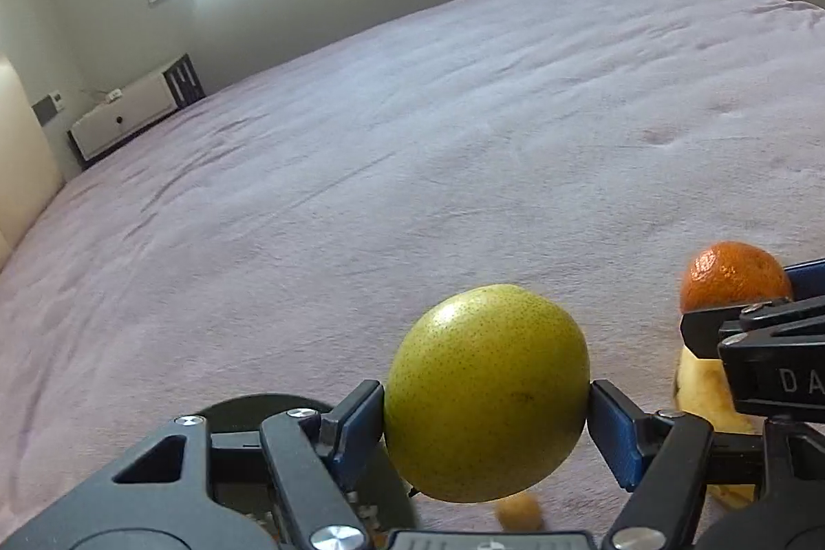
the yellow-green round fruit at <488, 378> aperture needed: 2.2 inches.
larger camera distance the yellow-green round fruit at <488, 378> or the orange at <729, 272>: The orange.
